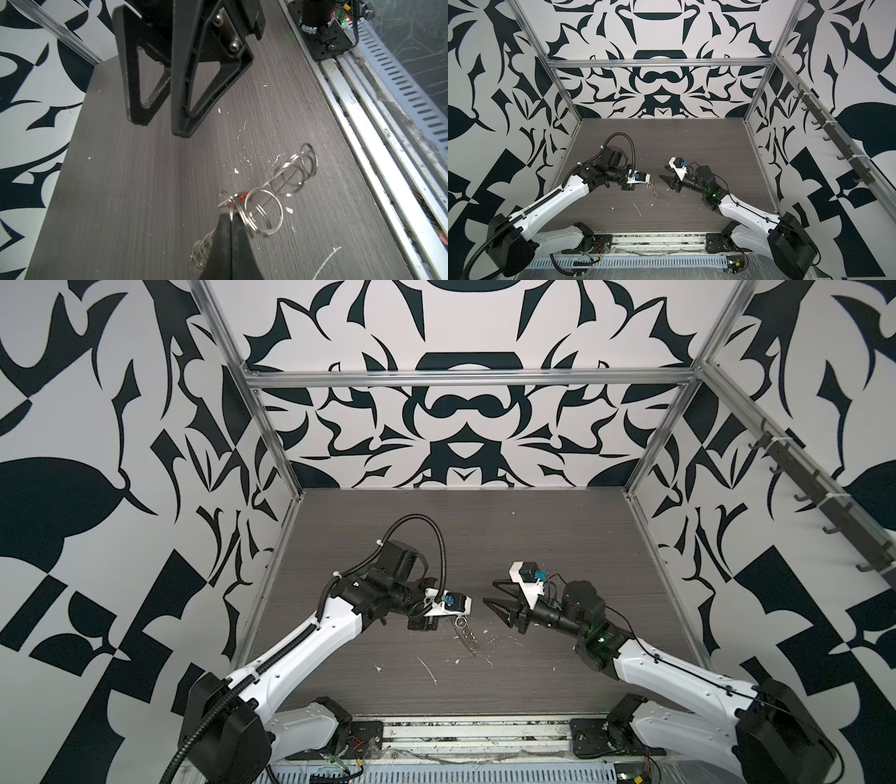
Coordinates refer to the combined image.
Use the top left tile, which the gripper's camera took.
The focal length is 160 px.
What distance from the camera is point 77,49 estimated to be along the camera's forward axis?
60.5 centimetres

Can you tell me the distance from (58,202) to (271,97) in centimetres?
58.4

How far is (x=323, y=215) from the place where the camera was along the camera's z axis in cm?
23.0

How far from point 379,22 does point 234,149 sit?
1.241 ft

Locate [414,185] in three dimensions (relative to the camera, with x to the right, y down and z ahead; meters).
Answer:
(0.251, 0.066, 0.212)

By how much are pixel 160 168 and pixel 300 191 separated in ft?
0.928

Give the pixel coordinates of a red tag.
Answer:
[241, 197]

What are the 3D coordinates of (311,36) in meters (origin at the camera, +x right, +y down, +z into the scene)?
(0.179, -0.199, 0.344)

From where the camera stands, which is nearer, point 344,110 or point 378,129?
point 378,129

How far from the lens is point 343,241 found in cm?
21.4

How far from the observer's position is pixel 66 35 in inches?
22.44

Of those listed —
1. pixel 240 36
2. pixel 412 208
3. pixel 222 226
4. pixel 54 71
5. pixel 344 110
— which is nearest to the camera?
pixel 222 226

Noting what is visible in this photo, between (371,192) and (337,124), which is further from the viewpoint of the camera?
(337,124)

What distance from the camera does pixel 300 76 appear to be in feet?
1.081

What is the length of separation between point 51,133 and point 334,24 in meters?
0.821

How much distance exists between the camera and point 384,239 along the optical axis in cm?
20.3

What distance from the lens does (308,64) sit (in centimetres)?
33.5

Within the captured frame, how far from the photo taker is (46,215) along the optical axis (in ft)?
1.317
